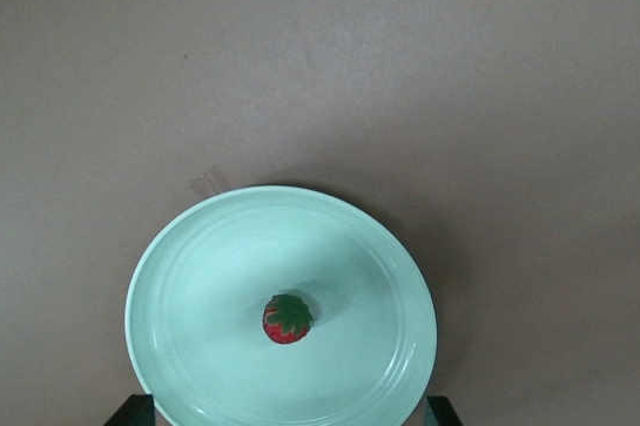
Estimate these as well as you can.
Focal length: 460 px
[request] will need to grip the strawberry located at (288,317), how wide is it
[reply] 1.2 inches
[request] The plate located at (309,404) is how far from the strawberry located at (288,317)?
[reply] 3.0 inches
[request] Give me the range from the camera to the plate located at (309,404).
[reply] 12.4 inches
